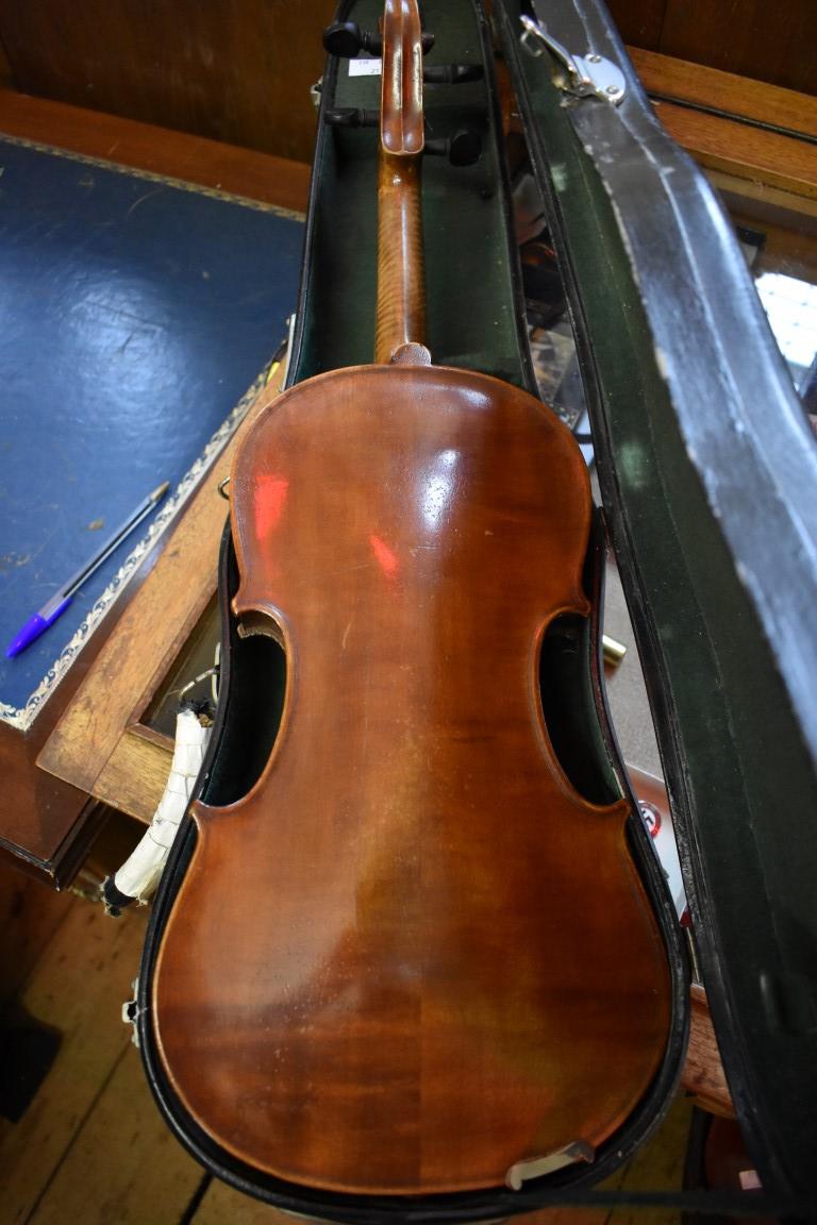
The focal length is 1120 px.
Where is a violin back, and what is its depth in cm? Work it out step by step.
Location: (411, 814)
Edges: (411, 372), (411, 1193)
Apparent span = 1193 - 372 = 821 px
Real span: about 33.2 cm
Depth = focal length * real span / apparent span = 1120 * 33.2 / 821 = 45.3 cm
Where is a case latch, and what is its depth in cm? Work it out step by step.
Location: (577, 66)
Edges: (519, 20), (622, 97)
Apparent span = sqrt((622 - 519)^2 + (97 - 20)^2) = 129 px
Real span: about 7.1 cm
Depth = focal length * real span / apparent span = 1120 * 7.1 / 129 = 61.6 cm
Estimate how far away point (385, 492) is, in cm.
52.6
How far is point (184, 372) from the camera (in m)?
0.850
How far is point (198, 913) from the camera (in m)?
0.451
